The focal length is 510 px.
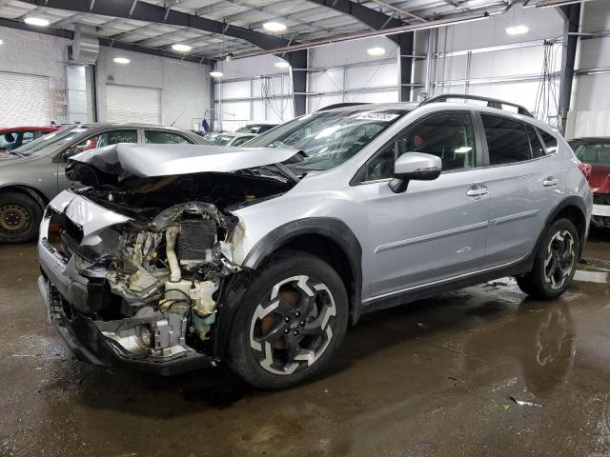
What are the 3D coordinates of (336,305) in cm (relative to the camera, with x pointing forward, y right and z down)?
(280, 17, 42)

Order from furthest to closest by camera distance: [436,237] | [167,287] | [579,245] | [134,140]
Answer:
[134,140] > [579,245] > [436,237] > [167,287]

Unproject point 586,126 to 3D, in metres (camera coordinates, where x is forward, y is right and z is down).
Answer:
(12.70, 6.98, -2.54)

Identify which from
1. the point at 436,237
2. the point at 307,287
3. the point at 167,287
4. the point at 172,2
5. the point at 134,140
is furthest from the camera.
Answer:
the point at 172,2

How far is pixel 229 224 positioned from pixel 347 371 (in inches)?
48.5

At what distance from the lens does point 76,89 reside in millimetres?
18859

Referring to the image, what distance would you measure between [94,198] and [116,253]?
28.2 inches

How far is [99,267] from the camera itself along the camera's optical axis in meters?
2.29

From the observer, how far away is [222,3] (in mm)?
14594

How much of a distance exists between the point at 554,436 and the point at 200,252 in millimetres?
1868

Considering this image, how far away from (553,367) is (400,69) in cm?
1382

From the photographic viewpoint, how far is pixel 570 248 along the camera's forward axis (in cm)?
436

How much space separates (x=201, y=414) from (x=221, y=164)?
124 centimetres

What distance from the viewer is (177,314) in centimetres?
228

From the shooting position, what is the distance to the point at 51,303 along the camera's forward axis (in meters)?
2.71

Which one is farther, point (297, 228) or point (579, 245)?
point (579, 245)

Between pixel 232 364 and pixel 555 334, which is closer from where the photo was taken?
pixel 232 364

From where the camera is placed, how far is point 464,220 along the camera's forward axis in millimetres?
3332

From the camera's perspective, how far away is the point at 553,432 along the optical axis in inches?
96.2

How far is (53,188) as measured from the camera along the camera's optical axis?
616cm

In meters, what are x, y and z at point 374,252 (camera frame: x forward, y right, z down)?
(2.91, 0.39, 0.14)

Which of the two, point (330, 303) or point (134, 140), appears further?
point (134, 140)

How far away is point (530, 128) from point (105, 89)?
1942cm
